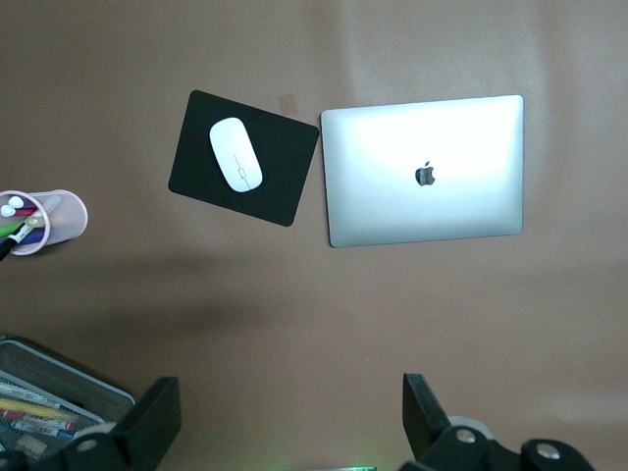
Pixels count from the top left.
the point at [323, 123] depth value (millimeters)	575
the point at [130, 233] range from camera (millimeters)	619
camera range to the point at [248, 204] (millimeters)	606
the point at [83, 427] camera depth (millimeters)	623
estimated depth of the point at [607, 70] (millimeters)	556
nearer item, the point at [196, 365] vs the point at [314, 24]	point at [314, 24]
